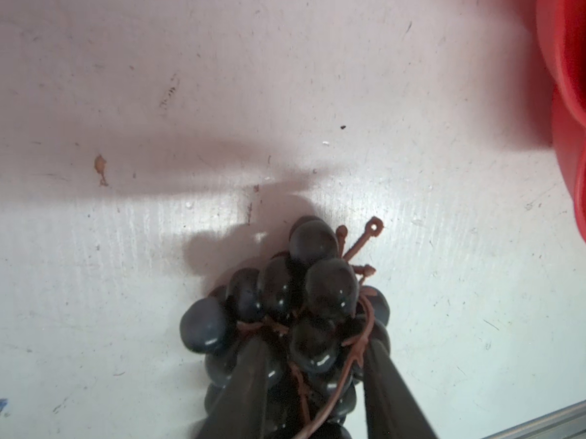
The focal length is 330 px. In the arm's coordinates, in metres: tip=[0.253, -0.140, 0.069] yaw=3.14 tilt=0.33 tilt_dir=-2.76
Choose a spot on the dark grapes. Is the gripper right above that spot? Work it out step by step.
Dark grapes: at (315, 284)
Spot straight below the gripper: (296, 323)
Offset right in the picture ≈ 0.007 m
Offset up in the picture ≈ 0.013 m
Picture right, in the arm's axes = (cos(yaw), sin(yaw)) = (cos(3.14), sin(3.14)) = (-1.000, 0.002)
Picture up, in the arm's axes = (-sin(yaw), cos(yaw)) = (-0.002, -1.000)
Move = offset right * picture right + offset up * picture up = 0.007 * (-1.000, 0.002) + 0.013 * (-0.002, -1.000) = (-0.007, -0.013) m
New position = tip + move = (0.253, -0.140) + (-0.007, -0.013) = (0.246, -0.153) m
Length of the move = sqrt((-0.007)^2 + (-0.013)^2) = 0.015 m
Lined up (within 0.02 m)? 0.015 < 0.02, so yes
